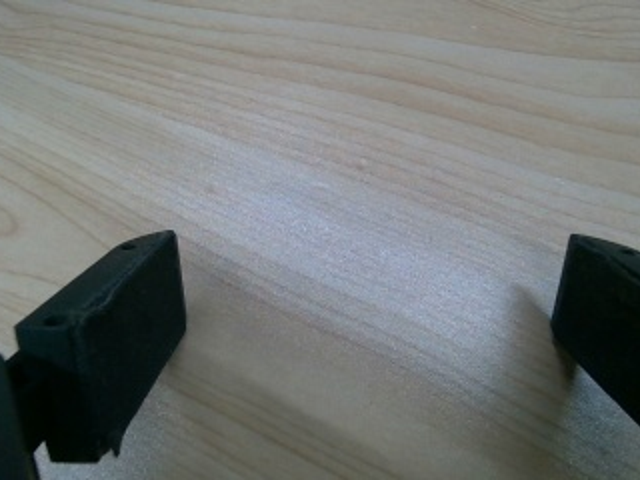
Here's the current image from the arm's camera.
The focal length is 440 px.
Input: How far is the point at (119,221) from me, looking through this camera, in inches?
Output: roughly 4.6 inches
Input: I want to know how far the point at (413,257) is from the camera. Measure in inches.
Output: roughly 4.3 inches
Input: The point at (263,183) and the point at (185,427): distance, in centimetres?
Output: roughly 6.3 centimetres
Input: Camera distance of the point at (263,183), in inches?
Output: roughly 4.7 inches
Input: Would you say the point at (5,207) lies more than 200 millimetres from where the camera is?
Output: no
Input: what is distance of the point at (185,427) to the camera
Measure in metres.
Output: roughly 0.094 metres
